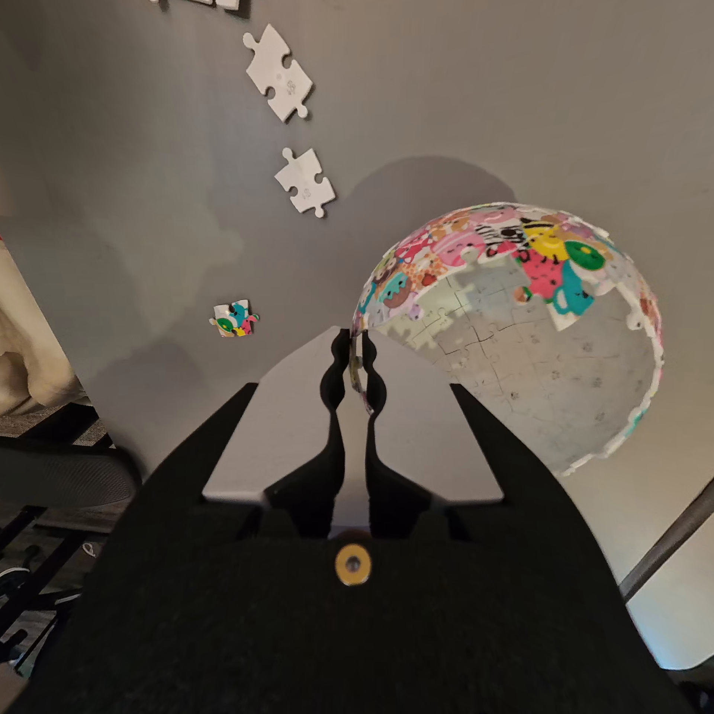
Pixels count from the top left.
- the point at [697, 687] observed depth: 1869 mm.
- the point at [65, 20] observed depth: 157 mm.
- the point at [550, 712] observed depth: 36 mm.
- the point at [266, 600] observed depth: 45 mm.
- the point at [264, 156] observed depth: 179 mm.
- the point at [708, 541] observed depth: 302 mm.
